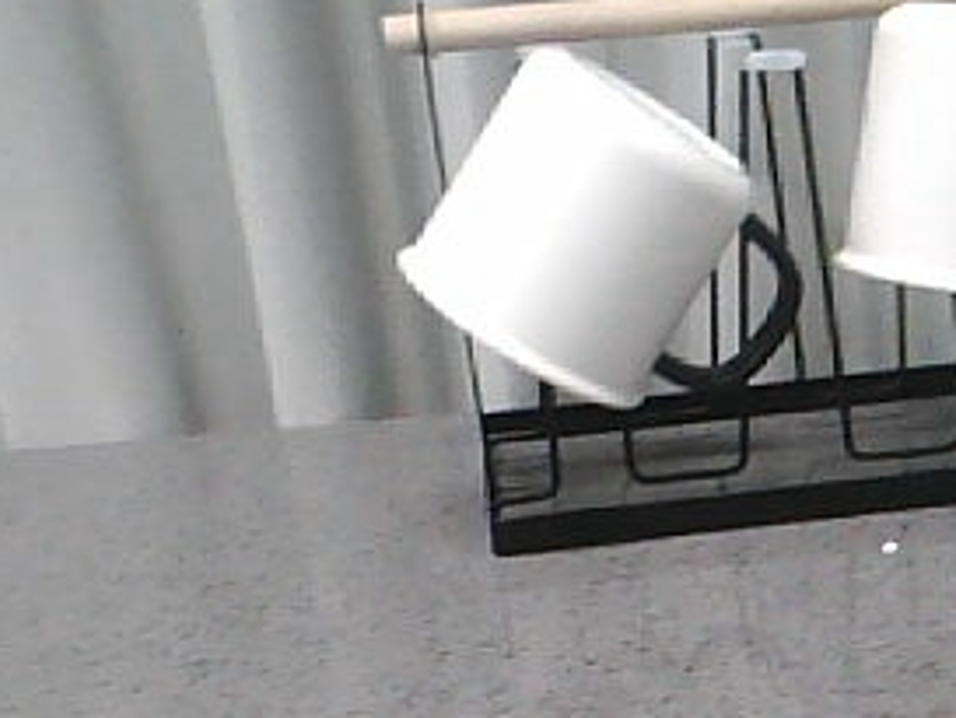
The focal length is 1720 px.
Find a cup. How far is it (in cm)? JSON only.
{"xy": [590, 211], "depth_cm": 52.3}
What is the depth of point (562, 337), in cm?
53.7
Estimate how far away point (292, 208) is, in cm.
70.5
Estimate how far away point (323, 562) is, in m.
0.604
